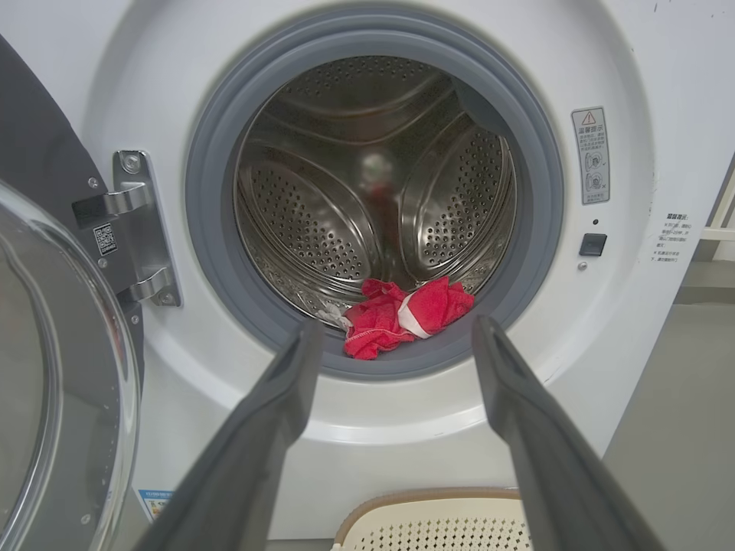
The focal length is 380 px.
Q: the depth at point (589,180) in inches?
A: 12.4 in
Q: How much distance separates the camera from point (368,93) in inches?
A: 24.3 in
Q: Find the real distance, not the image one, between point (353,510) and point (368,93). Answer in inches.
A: 23.9 in
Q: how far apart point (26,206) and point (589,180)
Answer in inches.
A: 14.9 in
